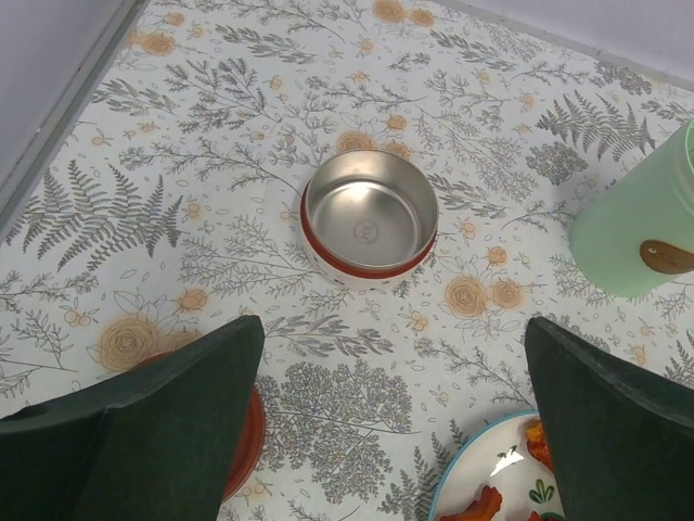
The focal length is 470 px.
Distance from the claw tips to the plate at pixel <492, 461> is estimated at 26.9cm.
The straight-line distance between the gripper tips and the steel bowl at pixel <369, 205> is 29.8cm.
